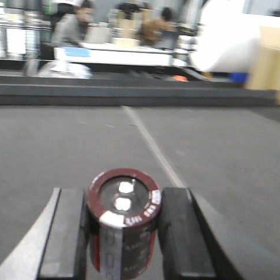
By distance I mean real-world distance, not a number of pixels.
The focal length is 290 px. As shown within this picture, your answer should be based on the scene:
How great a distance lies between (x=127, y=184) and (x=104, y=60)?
210.7 centimetres

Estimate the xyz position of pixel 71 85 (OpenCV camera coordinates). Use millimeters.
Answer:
(-308, -248, 1275)

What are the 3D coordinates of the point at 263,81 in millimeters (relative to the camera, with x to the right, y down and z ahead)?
(567, -272, 1365)

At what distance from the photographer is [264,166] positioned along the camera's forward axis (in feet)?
2.607

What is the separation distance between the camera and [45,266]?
7.5 cm

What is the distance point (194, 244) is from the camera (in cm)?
9.0

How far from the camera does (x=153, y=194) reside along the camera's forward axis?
115 millimetres

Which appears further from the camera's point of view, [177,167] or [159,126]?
[159,126]

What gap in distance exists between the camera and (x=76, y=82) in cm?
127.3

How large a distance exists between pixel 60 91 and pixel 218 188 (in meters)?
0.639

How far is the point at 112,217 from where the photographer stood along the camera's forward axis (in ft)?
0.348

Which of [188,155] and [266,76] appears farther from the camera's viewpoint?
[266,76]

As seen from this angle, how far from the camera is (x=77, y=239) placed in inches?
3.39

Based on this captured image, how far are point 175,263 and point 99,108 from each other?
1002mm

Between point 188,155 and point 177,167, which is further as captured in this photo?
point 188,155

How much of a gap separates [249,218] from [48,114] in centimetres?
69.1

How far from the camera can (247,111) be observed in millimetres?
1192
